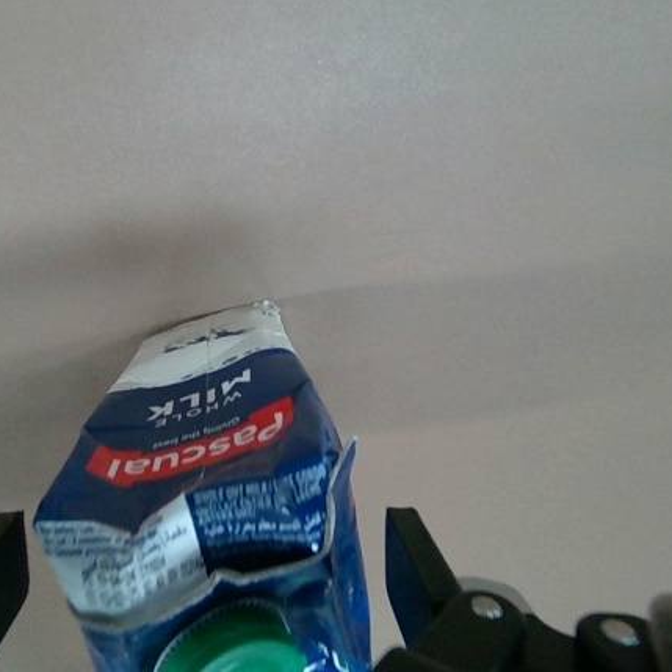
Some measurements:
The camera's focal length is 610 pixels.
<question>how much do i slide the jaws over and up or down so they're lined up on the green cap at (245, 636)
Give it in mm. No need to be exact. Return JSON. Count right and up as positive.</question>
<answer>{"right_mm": 10, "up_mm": -4}</answer>
